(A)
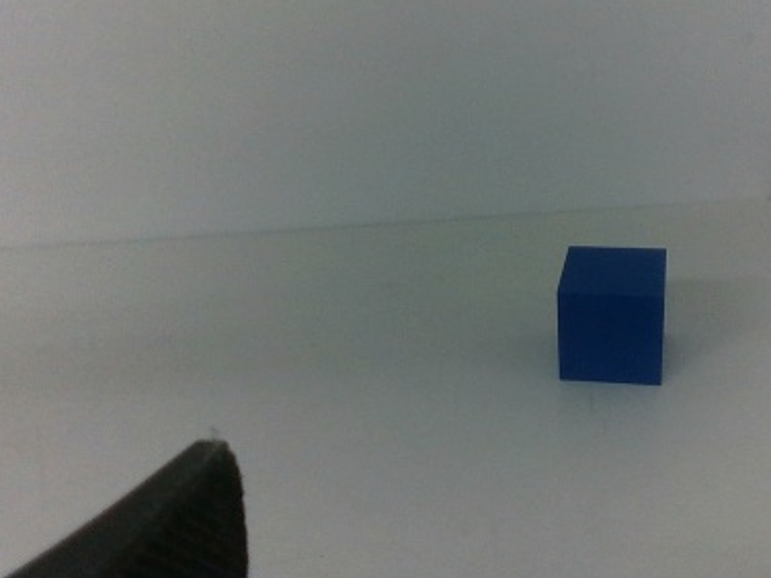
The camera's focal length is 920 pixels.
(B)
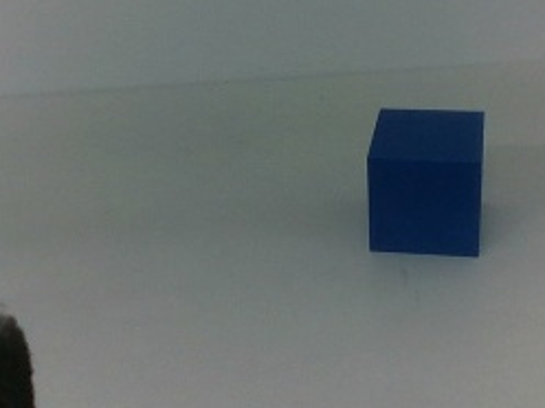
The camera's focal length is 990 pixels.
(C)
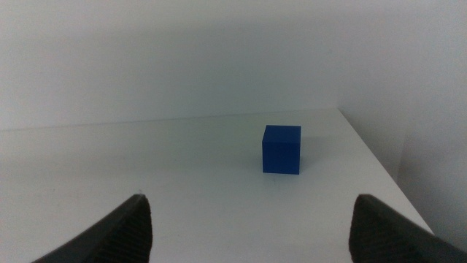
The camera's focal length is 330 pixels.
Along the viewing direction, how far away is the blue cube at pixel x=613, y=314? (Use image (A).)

Somewhere near 44.1 cm.

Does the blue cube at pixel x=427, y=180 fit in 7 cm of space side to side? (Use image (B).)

yes

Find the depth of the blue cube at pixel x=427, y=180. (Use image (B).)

I'd say 44.1 cm.

